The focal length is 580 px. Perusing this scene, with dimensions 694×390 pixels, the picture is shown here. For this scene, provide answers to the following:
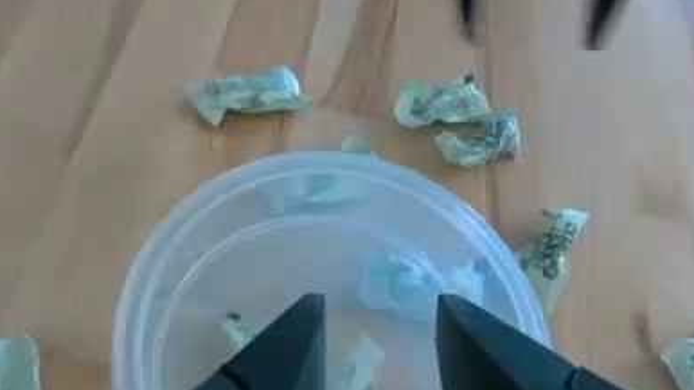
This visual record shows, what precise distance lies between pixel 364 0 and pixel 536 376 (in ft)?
0.972

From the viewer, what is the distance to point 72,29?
28.0 centimetres

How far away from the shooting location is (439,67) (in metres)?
0.323

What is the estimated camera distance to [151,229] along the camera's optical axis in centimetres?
23.4

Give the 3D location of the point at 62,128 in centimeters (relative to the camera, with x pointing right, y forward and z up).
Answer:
(-12.2, 24.9, 2.8)

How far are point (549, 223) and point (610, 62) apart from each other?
13.9cm

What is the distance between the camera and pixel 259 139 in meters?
0.270

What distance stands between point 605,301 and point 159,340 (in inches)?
8.15

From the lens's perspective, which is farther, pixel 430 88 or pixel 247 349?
pixel 430 88

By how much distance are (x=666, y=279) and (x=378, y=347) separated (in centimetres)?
15.0

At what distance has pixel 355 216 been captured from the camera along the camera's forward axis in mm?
184

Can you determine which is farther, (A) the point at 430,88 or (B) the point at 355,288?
(A) the point at 430,88

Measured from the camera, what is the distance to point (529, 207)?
11.18 inches

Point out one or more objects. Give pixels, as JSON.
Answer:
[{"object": "bin", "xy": [333, 293]}]

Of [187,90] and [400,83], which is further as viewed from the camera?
[400,83]

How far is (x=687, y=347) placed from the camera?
0.247 meters

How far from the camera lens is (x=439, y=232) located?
17.3cm

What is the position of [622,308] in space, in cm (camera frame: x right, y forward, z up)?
(12.5, 26.5, -5.2)
